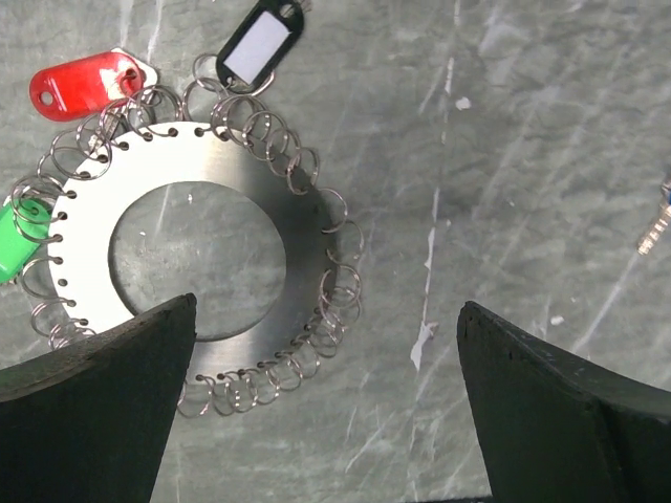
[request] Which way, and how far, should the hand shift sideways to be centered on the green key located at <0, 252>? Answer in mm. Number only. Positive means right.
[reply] -157
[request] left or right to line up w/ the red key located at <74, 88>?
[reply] left
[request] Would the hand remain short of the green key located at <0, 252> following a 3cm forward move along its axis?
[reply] Yes
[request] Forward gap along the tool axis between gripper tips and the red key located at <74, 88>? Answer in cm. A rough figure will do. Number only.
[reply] 10
